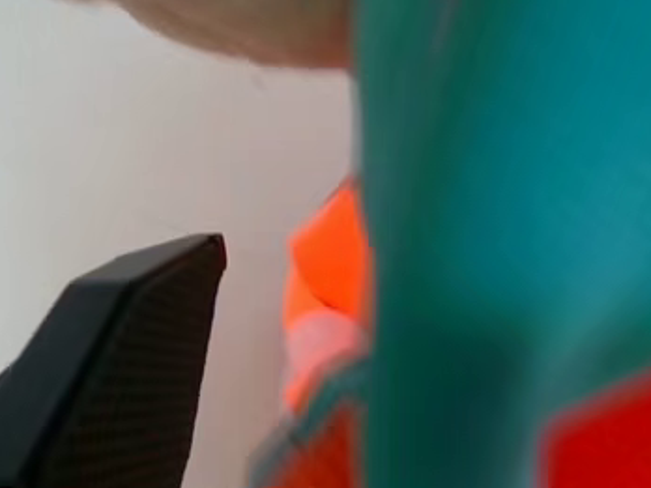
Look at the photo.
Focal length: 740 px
Would you say point (180, 273) lies more than 13 cm from where the camera is? True or false?
false

How far away does point (174, 251) sit from the point where this was shot? Use a full sentence.
The distance from the camera to point (174, 251) comes out to 9.3 cm.

From this vantage point, how far off is point (42, 430)? Tell me briefly.
Looking through the camera, point (42, 430) is about 6.4 cm away.

Please verify whether the lens is less than 3 cm from point (62, 473). True or false?
false

